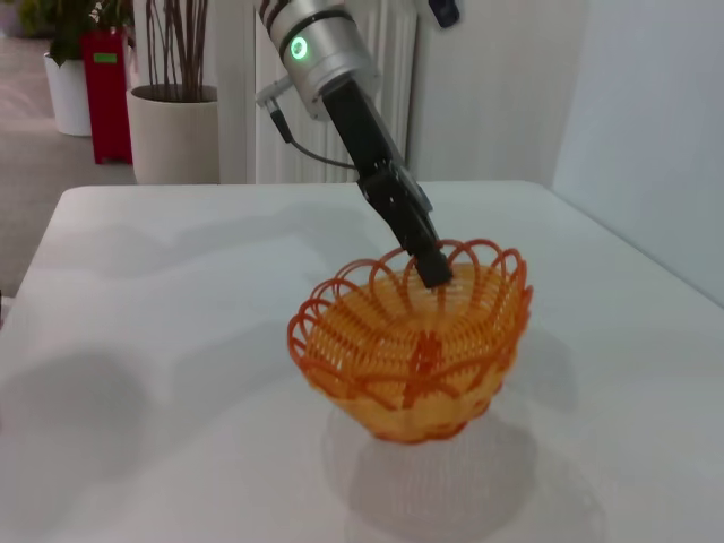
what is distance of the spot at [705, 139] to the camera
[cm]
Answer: 62.0 cm
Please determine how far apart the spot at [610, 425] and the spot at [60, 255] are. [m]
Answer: 0.480 m
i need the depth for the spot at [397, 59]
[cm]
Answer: 160.0 cm
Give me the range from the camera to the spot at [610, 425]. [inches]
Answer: 17.2 in
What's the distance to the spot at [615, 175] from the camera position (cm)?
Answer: 74.7 cm
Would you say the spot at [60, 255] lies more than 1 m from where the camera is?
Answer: no
